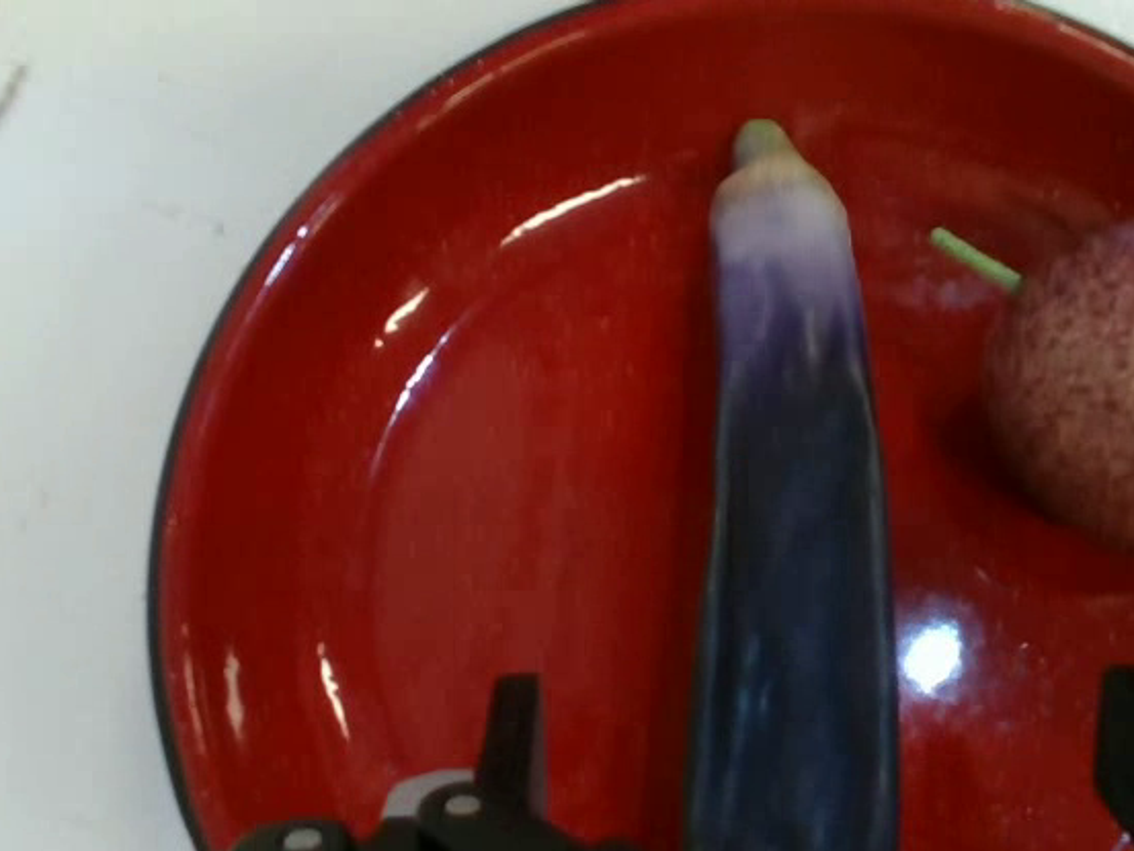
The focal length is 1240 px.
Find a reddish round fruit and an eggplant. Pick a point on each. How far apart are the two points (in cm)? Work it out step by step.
Reddish round fruit: at (1114, 353), depth ≈ 21.4 cm
Eggplant: at (792, 798), depth ≈ 21.4 cm
Offset across the image ≈ 9.4 cm
Depth offset = 21.4 − 21.4 = 0.0 cm
Distance = √(offset across the image² + depth offset²) = √(9.4² + 0.0²) = 9.4 cm
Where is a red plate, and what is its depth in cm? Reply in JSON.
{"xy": [441, 466], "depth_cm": 27.7}
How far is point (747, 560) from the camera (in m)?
0.23
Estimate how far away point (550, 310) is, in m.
0.28
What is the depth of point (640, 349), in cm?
27.9
